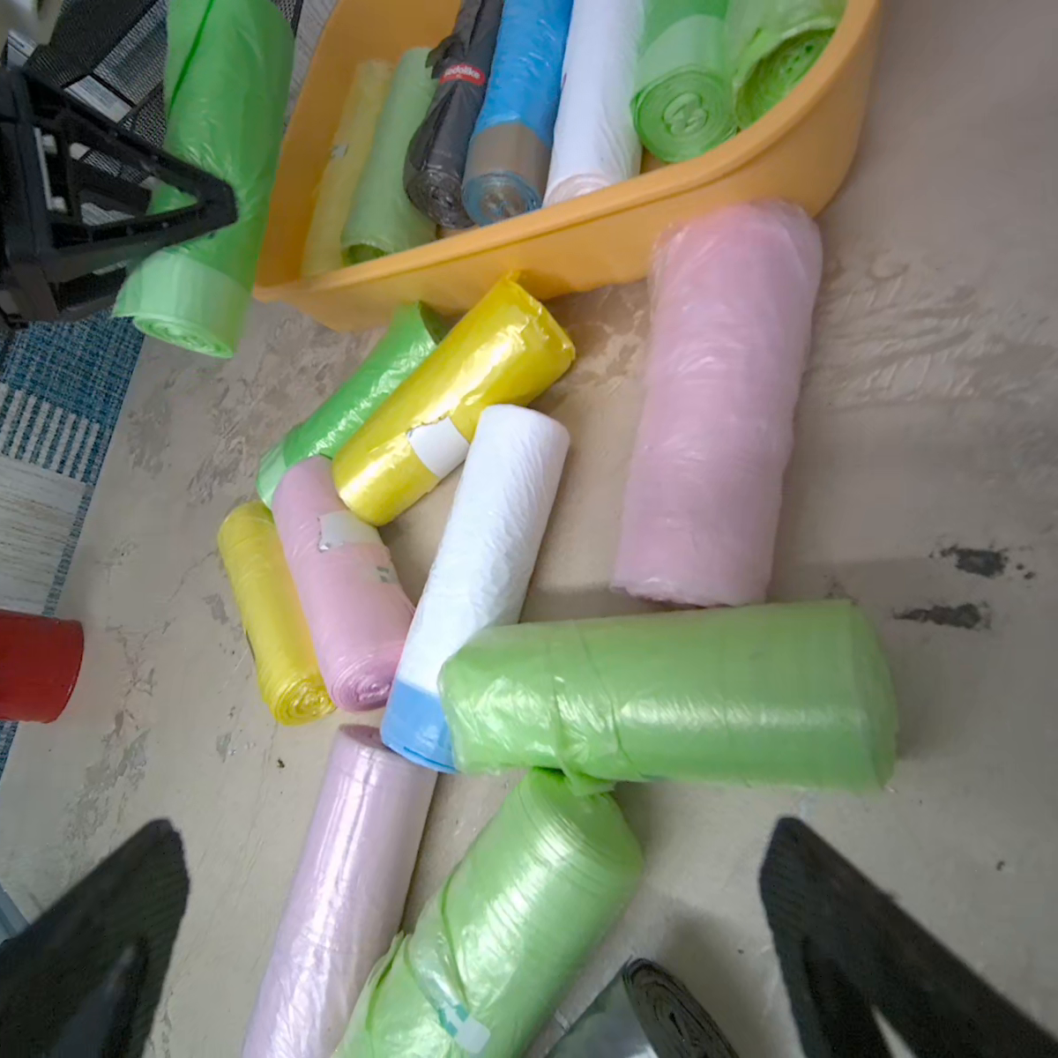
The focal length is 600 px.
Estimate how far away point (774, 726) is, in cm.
16.4
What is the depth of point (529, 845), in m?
0.195
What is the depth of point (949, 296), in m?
0.205
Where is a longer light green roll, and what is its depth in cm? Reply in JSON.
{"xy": [465, 986], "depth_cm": 19.3}
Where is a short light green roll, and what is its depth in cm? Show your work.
Location: (413, 336)
Opposite edges: (261, 499), (432, 311)
Apparent span = √((432 - 261)² + (499 - 311)²) = 254 px
Physical span ≈ 14.9 cm
Depth = focal length · physical span / apparent span = 600 · 14.9 / 254 = 35.2 cm
